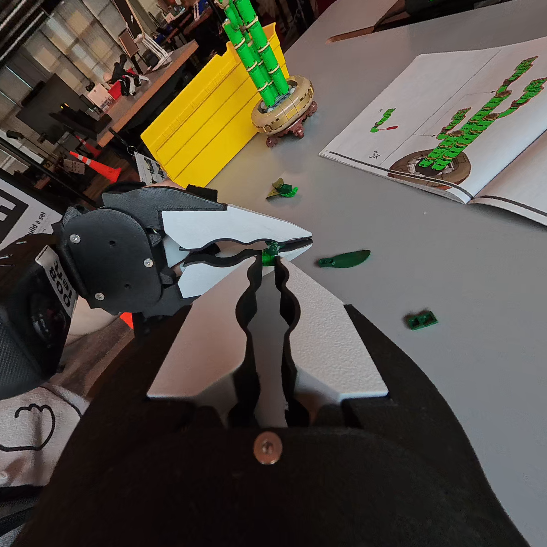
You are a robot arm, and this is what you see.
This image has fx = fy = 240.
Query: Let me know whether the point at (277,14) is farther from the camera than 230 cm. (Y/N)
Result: Y
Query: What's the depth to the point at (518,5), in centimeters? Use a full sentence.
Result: The point at (518,5) lies at roughly 27.4 cm from the camera.
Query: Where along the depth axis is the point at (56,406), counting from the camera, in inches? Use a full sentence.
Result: The point at (56,406) sits 9.8 in from the camera.
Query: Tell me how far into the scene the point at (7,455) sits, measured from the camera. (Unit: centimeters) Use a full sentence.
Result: From the viewpoint of this photo, the point at (7,455) is 19.4 cm away.
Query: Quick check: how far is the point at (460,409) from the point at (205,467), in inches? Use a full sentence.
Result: A straight line from the point at (460,409) to the point at (205,467) would be 6.0 in long.
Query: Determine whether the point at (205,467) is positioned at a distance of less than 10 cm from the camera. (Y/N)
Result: Y
